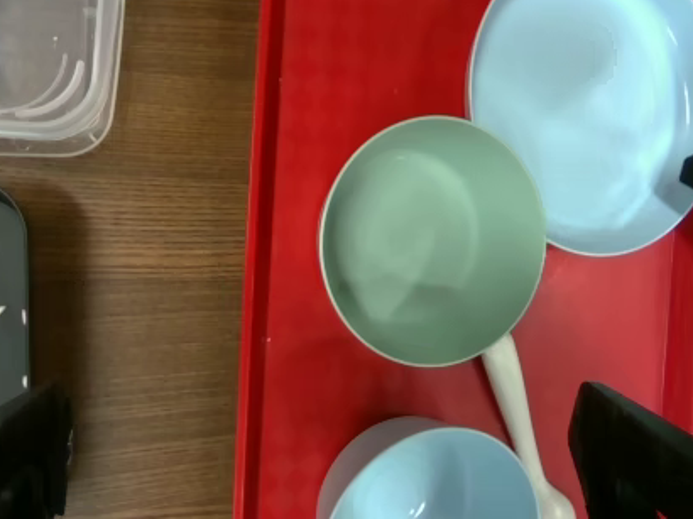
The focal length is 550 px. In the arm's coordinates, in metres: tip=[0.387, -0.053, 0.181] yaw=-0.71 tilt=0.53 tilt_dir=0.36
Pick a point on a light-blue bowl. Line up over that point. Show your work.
Light-blue bowl: pixel (425, 469)
Spot straight below the gripper: (222, 282)
Gap right in the picture ≈ 0.107 m
Gap up in the picture ≈ -0.103 m
Picture right, in the arm's axes = (cos(yaw), sin(yaw)) = (cos(-0.71), sin(-0.71)) = (0.758, -0.652)
Picture up, in the arm's axes = (-sin(yaw), cos(yaw)) = (0.652, 0.758)
Move = gap right × picture right + gap up × picture up = 0.107 × (0.758, -0.652) + (-0.103) × (0.652, 0.758) = (0.014, -0.148) m
Target = tip + move = (0.387, -0.053) + (0.014, -0.148) = (0.401, -0.201) m
Distance to move = √(0.014² + (-0.148)²) = 0.149 m
Lined up before the move (within 0.02 m)? 0.149 ≥ 0.02, so no
